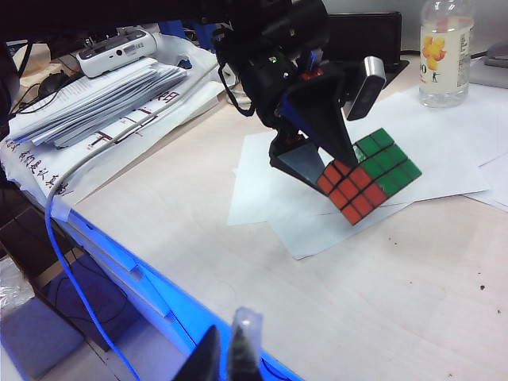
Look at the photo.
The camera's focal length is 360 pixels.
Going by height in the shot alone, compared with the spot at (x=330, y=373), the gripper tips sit higher.
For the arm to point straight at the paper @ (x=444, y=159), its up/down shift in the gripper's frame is 0.12m down.
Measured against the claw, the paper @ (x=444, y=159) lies right.
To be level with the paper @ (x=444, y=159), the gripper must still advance 0.34m.
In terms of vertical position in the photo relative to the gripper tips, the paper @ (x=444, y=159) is further up.
